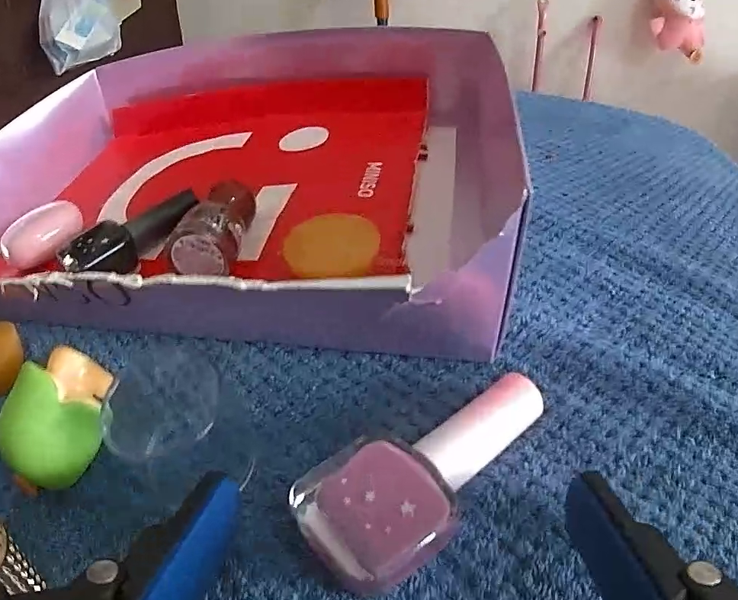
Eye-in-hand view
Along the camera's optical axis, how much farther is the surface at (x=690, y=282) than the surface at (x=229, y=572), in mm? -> 75 mm.
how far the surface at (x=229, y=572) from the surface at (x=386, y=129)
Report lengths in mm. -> 260 mm.
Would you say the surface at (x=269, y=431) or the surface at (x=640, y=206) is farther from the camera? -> The surface at (x=640, y=206).
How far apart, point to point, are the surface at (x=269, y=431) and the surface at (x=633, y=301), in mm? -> 155 mm.
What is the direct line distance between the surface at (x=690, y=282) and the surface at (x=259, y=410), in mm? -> 197 mm.
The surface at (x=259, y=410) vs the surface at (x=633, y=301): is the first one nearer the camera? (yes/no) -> Yes.
